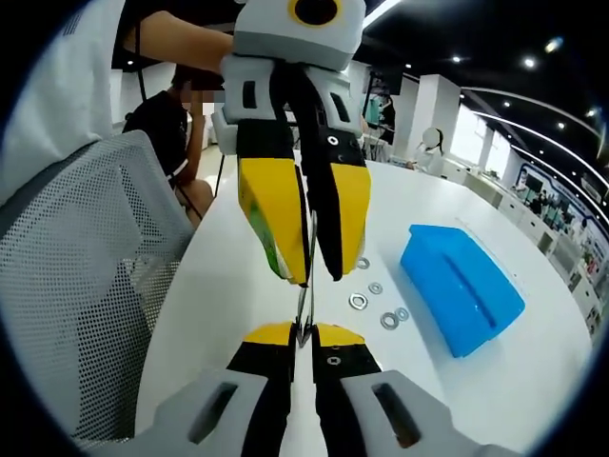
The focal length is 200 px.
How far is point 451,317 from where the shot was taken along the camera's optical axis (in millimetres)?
146

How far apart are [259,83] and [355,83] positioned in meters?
4.604

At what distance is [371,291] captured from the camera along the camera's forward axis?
0.199 metres

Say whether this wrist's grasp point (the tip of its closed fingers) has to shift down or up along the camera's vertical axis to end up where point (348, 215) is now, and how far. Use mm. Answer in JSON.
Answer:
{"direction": "up", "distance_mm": 68}

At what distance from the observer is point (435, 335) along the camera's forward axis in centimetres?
15.3

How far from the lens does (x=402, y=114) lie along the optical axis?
11.925 feet

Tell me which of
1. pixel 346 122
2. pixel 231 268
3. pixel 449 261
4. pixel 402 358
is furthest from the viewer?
pixel 449 261

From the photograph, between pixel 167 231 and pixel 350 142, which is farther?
pixel 167 231

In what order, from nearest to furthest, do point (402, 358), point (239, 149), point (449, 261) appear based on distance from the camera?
point (239, 149) → point (402, 358) → point (449, 261)

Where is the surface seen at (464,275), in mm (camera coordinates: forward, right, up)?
(225, 236, -63)

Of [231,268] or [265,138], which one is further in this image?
[231,268]

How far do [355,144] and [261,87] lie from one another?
5.6cm

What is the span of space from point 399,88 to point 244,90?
1975 millimetres

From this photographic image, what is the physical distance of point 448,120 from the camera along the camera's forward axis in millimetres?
2962

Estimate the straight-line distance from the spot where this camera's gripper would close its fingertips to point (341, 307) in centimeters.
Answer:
6.2

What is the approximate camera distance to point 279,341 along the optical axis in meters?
0.083

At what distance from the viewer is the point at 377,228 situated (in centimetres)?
31.1

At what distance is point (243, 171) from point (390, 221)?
327 millimetres

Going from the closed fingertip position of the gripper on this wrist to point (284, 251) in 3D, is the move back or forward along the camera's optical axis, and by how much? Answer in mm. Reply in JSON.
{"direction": "back", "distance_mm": 54}

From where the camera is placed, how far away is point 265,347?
2.98 inches

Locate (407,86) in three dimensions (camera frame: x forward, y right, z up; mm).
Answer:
(3280, 2354, 3395)

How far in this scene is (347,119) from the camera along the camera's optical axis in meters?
0.091

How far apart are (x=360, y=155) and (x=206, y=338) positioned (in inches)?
6.48

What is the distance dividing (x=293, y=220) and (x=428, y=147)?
7.984ft

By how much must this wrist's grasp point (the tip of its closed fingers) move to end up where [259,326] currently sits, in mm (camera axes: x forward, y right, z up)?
(25, -43, -15)

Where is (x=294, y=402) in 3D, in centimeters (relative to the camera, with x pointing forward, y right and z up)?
(10.1, -0.8, -11.6)

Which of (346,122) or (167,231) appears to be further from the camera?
(167,231)
